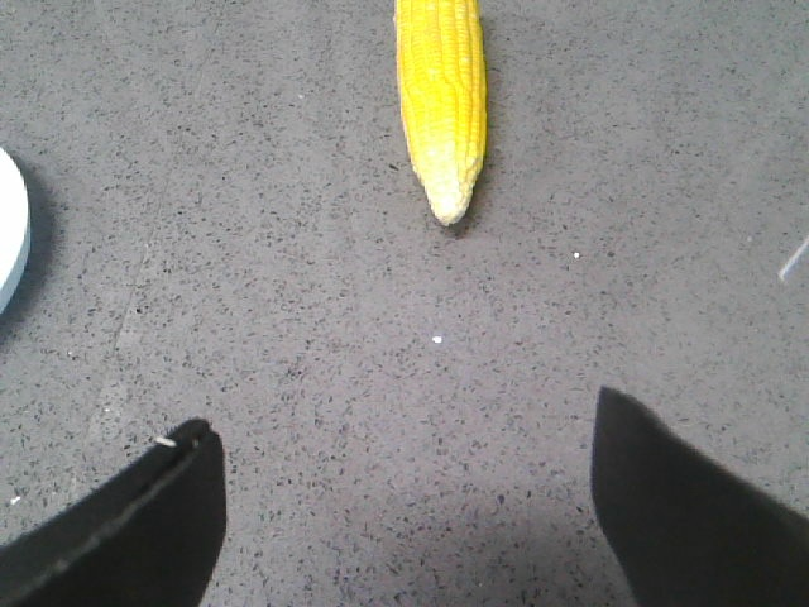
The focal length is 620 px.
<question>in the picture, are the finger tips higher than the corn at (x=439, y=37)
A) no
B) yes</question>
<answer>A) no</answer>
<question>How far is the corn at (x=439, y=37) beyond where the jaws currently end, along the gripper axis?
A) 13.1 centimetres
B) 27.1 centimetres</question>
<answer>B) 27.1 centimetres</answer>
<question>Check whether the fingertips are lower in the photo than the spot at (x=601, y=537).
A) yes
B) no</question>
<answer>B) no</answer>
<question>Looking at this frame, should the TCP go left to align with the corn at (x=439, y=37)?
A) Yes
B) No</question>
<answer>B) No</answer>
